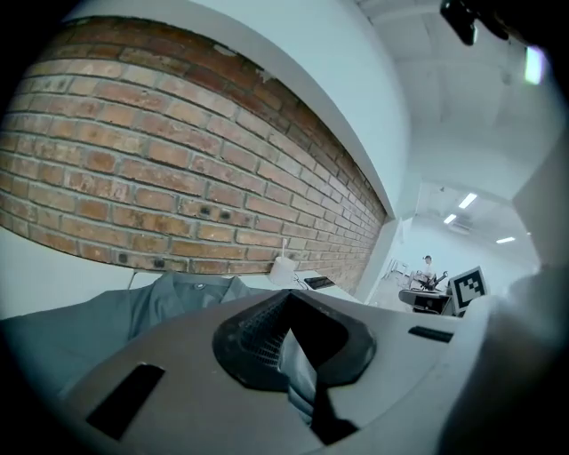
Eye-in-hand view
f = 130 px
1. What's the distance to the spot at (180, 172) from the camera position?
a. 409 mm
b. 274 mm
b.
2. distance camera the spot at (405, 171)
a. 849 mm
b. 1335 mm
b.
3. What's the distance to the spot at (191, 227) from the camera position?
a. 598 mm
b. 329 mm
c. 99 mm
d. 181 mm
b.
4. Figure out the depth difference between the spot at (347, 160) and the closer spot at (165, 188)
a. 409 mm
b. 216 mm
a.
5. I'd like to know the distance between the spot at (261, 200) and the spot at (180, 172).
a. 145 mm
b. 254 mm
b.
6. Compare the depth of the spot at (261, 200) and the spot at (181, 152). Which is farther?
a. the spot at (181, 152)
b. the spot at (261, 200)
b.
